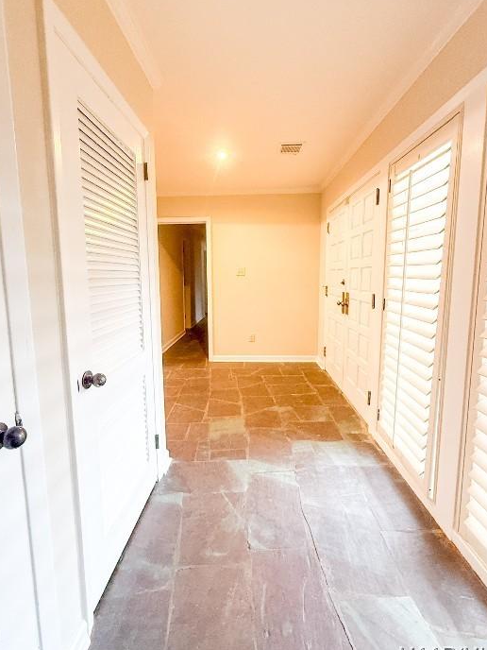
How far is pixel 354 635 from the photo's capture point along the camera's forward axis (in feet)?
3.60

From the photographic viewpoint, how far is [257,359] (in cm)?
427

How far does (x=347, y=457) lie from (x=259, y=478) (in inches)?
26.3

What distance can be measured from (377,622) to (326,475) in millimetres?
791

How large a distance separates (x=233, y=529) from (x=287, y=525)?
279 mm

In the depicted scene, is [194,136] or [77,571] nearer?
[77,571]

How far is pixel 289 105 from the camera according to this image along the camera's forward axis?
197 centimetres

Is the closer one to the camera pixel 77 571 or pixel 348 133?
pixel 77 571

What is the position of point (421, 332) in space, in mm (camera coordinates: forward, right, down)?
(1636, 986, 32)

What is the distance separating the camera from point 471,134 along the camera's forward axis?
4.05 feet

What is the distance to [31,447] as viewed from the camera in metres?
0.74

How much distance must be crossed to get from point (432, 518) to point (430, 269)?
1.30m

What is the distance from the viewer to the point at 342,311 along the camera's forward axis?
3.14 meters

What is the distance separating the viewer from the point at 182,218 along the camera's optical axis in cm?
394

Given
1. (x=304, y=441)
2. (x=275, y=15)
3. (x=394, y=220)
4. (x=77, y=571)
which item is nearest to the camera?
(x=77, y=571)

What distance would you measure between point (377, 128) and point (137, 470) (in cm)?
282

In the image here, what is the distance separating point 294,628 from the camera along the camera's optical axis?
111cm

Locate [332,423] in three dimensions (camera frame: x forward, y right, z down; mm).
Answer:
(2547, 762, 837)

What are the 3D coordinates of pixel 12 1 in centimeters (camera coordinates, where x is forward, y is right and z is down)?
(66, -57, -80)

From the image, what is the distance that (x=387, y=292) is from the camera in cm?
204

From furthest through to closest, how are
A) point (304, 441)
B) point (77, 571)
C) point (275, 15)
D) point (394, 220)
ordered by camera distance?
point (304, 441), point (394, 220), point (275, 15), point (77, 571)

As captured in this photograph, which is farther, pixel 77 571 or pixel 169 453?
pixel 169 453

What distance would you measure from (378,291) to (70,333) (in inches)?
79.0
